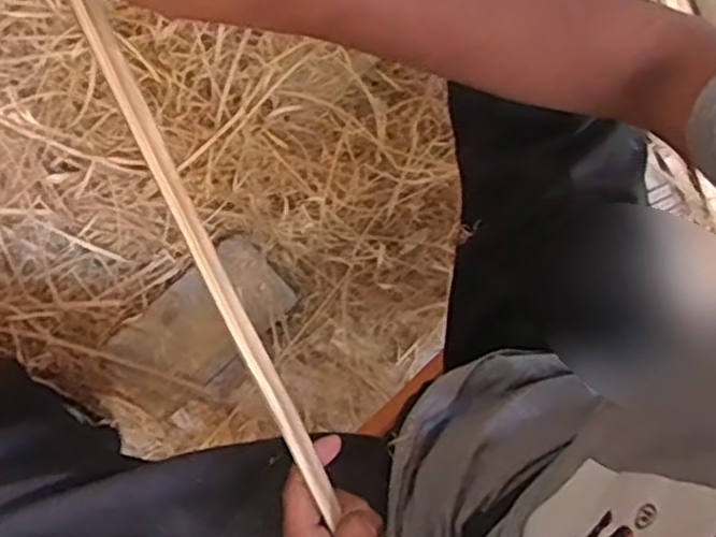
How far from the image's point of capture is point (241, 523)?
0.518m

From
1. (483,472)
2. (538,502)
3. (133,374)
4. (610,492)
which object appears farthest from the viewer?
(133,374)

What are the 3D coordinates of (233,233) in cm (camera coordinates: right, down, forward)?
(-14.6, -4.1, 89.8)

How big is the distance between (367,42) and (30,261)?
1.895 ft

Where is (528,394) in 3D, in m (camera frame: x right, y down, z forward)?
(0.123, 0.091, 0.551)

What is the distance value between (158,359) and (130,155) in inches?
9.38

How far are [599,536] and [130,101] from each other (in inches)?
13.39

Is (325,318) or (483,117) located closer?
(483,117)

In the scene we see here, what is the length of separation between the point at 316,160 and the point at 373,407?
298 millimetres

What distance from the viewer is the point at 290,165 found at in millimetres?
879

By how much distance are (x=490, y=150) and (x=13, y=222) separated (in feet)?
1.862

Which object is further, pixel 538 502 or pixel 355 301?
pixel 355 301

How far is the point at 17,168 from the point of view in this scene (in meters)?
0.856

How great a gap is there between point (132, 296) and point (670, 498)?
0.663 meters

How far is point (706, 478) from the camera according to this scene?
34.1 centimetres

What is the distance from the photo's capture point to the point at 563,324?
0.564 meters

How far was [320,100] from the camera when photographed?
883 millimetres

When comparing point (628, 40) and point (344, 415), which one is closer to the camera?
point (628, 40)

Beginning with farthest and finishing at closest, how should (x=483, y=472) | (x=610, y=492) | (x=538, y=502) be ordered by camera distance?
(x=483, y=472) → (x=538, y=502) → (x=610, y=492)

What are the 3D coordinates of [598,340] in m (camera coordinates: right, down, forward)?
(0.175, 0.053, 0.556)

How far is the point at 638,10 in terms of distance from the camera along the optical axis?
0.417 meters

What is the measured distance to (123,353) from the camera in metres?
0.847

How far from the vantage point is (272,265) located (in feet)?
2.968
